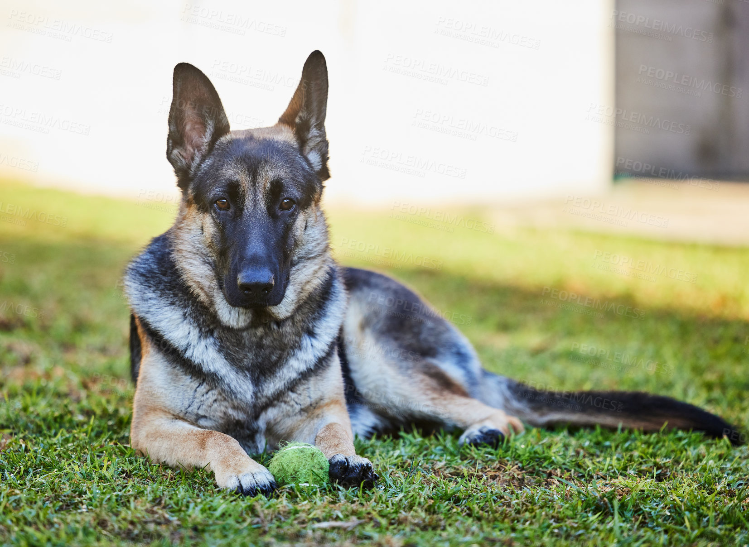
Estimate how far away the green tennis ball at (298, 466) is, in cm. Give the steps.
Opposite edges: (268, 465), (328, 465)
Physical span ≈ 29.0 cm
Apparent span = 328 − 268 = 60 px
Focal length ≈ 640 px
Depth = focal length × physical span ÷ apparent span = 640 × 29.0 ÷ 60 = 309.3 cm
